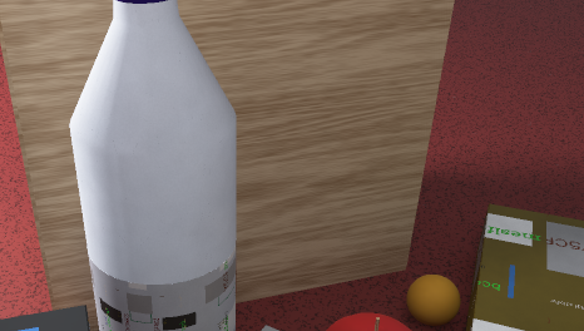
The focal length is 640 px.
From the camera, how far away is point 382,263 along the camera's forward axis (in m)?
0.60

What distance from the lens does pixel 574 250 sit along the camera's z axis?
22.23 inches

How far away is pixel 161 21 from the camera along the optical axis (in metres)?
0.30

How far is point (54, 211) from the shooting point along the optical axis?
452mm

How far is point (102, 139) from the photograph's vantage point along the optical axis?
29.9 centimetres

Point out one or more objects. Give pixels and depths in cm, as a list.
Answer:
- bottle (159, 222): 31.4 cm

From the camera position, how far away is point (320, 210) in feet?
1.79

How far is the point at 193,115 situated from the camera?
1.003 feet
